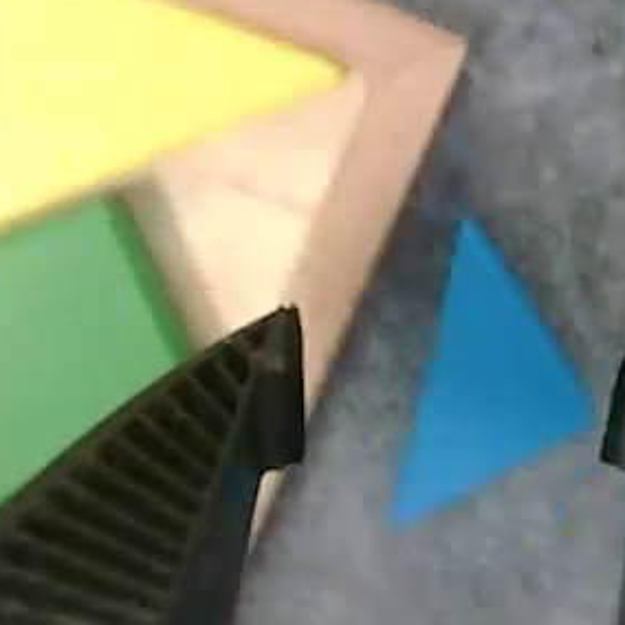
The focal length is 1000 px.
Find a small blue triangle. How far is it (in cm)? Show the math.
Pixel: (485, 386)
Opposite edges: (425, 367), (596, 410)
Apparent span = √((596 - 425)² + (410 - 367)²) = 176 px
Physical span ≈ 2.6 cm
Depth = focal length × physical span / apparent span = 1000 × 2.6 / 176 = 14.8 cm
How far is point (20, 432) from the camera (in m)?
0.141
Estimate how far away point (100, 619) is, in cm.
8.0
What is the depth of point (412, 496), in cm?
15.0
